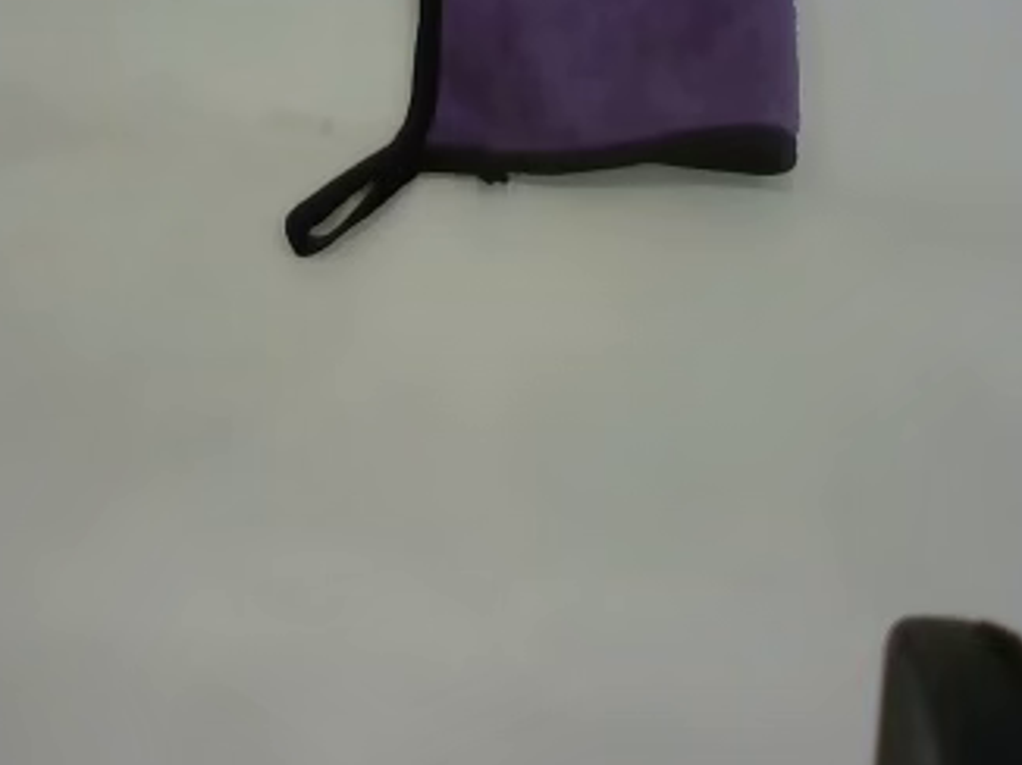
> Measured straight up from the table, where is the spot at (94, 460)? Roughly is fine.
0 millimeters
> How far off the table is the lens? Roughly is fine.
470 millimeters
